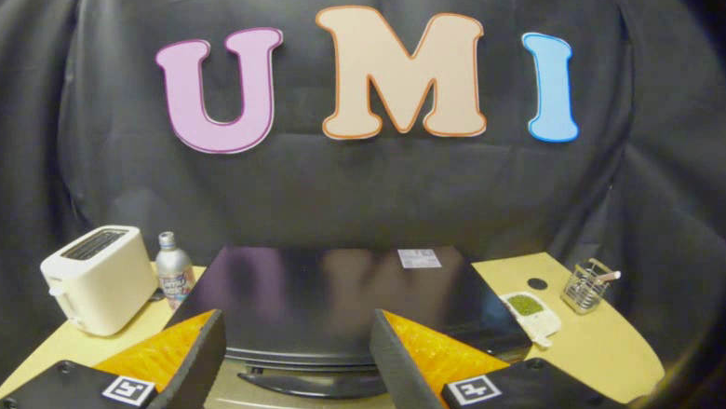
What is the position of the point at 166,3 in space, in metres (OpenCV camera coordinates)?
(-0.429, -0.545, 0.443)

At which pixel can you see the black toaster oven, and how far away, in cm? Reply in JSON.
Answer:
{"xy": [329, 294], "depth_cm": 28.9}

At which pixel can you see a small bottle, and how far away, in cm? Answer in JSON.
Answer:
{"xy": [173, 273], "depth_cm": 39.4}

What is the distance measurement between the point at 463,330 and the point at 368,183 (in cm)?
43.7

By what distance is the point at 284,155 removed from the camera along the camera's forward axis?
1.971 feet

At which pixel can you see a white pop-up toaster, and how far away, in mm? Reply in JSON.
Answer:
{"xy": [100, 291], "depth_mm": 326}

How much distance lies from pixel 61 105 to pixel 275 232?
75.6 cm

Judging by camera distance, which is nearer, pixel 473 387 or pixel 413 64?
pixel 473 387

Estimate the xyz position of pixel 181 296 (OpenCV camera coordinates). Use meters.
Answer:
(-0.282, 0.174, 0.402)

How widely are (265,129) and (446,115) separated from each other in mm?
374

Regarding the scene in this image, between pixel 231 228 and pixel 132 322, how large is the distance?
0.34m

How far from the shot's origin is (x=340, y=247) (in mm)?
676

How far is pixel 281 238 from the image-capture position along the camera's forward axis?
2.189 ft

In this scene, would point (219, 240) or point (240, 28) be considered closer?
point (240, 28)

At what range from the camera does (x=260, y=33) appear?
501 mm

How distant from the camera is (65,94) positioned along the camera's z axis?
0.47 metres

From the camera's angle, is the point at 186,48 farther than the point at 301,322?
Yes

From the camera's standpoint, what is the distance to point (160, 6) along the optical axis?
445mm

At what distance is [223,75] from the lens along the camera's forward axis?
0.53 meters

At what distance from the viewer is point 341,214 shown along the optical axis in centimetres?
65.0
